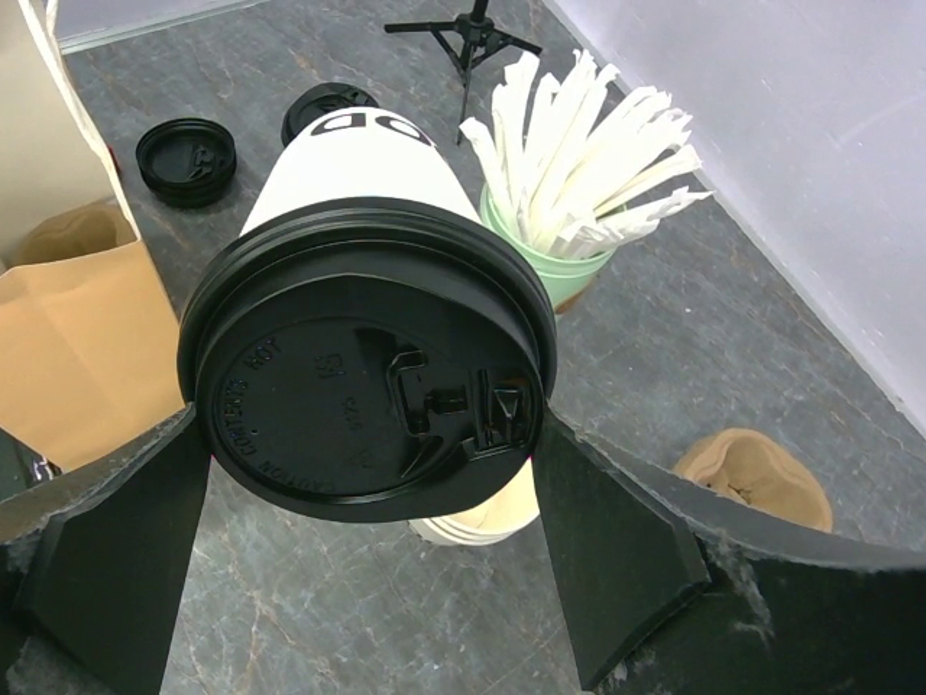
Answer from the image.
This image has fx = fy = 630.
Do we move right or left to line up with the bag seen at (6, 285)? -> left
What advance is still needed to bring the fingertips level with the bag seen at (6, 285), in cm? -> 10.8
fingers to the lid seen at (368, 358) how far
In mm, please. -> 24
